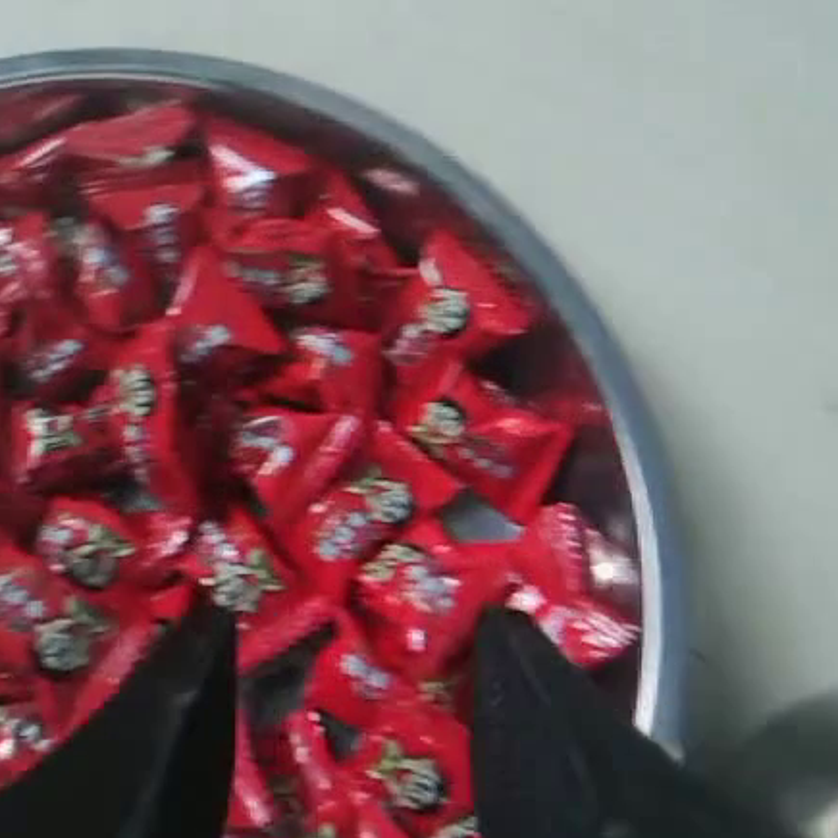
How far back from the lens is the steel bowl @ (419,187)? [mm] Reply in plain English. That's 221 mm.
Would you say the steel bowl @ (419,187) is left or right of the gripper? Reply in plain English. Right.
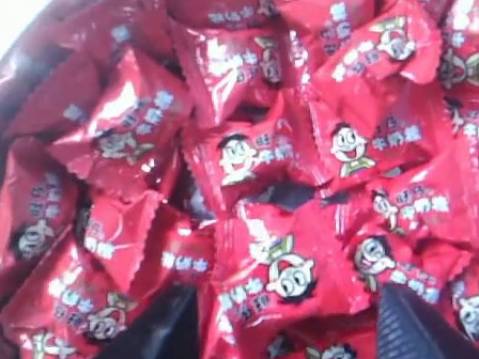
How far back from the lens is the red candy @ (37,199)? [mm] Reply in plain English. That's 148 mm.
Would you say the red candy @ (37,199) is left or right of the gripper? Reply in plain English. Left.
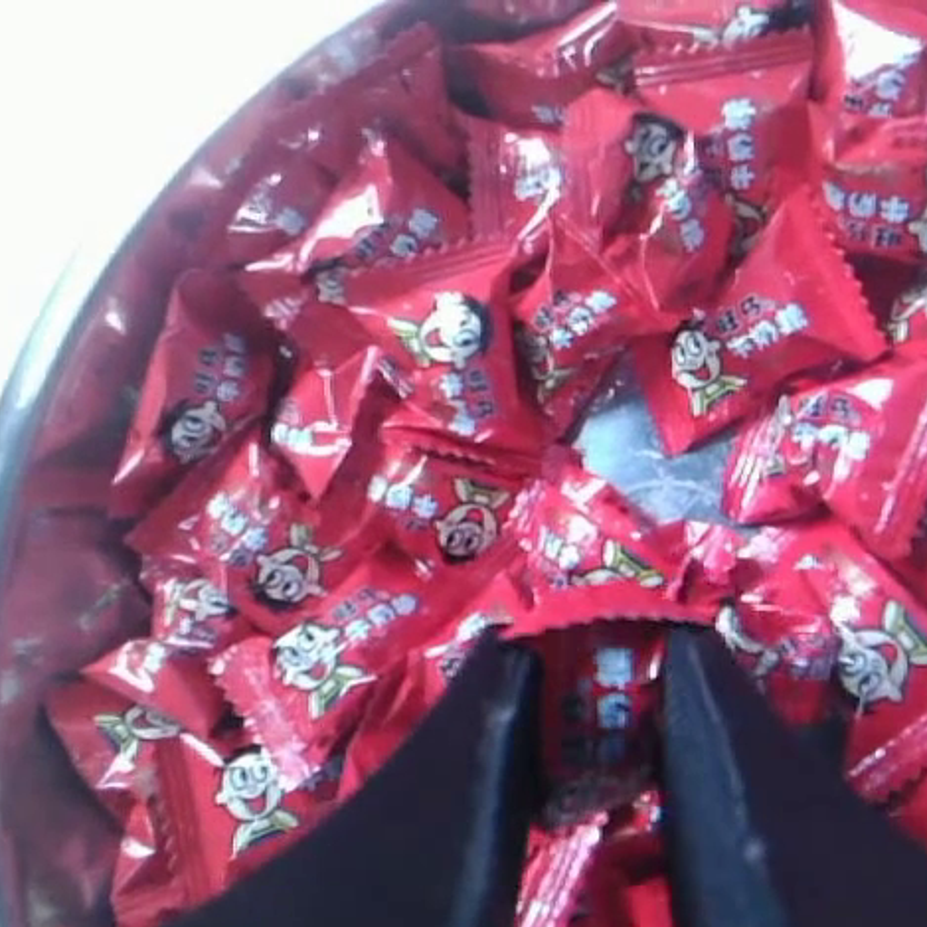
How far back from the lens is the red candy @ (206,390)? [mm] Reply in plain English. That's 177 mm.
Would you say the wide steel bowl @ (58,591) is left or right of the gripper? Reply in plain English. Left.
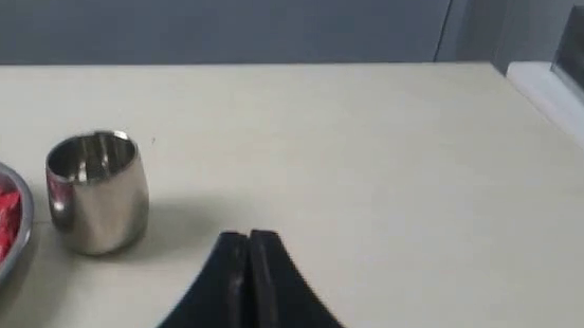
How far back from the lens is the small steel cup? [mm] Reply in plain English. That's 368 mm.
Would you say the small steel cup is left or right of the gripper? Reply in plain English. Left.
